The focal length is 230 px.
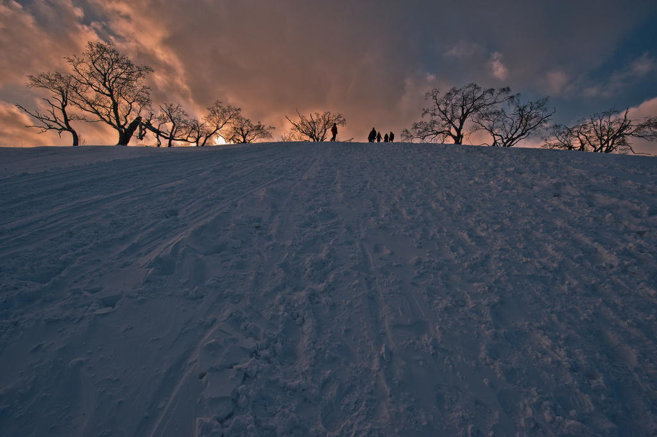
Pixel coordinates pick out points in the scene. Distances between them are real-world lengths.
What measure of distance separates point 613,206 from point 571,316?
156 inches

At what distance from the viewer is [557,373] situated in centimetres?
235

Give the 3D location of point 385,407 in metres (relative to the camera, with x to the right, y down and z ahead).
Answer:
(0.51, 1.71, 2.11)

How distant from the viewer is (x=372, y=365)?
242 centimetres

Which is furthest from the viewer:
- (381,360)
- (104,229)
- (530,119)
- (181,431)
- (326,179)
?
(530,119)

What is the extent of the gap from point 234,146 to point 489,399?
15.7 meters

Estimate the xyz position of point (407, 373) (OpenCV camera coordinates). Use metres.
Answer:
(0.80, 1.57, 2.35)

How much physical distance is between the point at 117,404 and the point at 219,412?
33.5 inches

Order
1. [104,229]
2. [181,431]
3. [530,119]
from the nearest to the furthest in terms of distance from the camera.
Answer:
[181,431] < [104,229] < [530,119]

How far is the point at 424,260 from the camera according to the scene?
3953mm

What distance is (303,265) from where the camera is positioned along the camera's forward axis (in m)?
3.72

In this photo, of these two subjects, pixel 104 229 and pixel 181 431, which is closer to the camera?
pixel 181 431

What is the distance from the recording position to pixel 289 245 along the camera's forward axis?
13.7ft

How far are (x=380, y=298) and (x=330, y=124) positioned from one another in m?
34.6

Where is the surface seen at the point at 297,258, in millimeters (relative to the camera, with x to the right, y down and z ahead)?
(-518, 663, 3871)

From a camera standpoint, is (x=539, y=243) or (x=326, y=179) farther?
(x=326, y=179)

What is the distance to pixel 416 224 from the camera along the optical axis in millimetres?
5051

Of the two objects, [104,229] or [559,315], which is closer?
[559,315]

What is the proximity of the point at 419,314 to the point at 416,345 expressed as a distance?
1.51 feet

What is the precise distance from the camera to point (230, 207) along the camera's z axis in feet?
17.1

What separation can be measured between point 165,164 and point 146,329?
26.0ft

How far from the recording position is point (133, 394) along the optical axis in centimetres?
202

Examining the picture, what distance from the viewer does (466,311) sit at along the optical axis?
301cm
